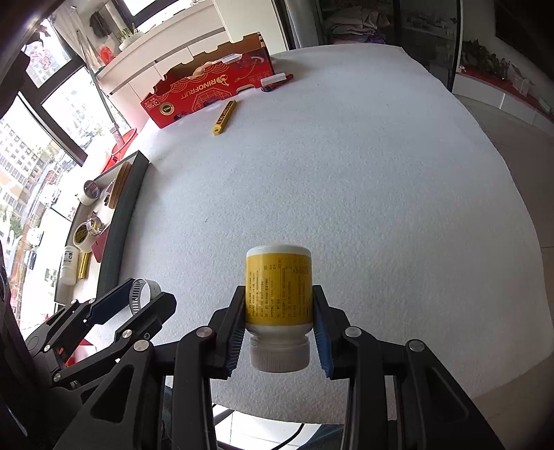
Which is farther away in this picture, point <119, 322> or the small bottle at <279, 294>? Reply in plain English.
That's point <119, 322>.
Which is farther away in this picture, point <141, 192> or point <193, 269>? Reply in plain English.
That's point <141, 192>.
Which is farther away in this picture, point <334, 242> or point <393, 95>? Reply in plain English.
That's point <393, 95>.
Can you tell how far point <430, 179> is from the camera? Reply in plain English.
Depth: 7.4 in.
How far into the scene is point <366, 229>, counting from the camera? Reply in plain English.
Somewhere near 7.3 in.
